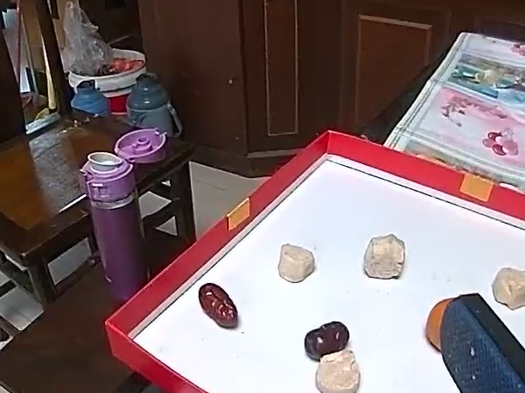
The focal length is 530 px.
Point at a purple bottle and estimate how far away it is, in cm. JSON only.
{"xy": [108, 179], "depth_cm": 61.3}
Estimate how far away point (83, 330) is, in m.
0.66
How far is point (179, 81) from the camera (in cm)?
186.1
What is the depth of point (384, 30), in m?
1.51
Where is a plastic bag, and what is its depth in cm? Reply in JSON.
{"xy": [84, 52], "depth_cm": 193.7}
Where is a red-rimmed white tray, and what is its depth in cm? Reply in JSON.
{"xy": [347, 191], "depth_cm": 41.6}
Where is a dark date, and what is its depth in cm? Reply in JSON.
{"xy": [218, 307], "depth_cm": 29.6}
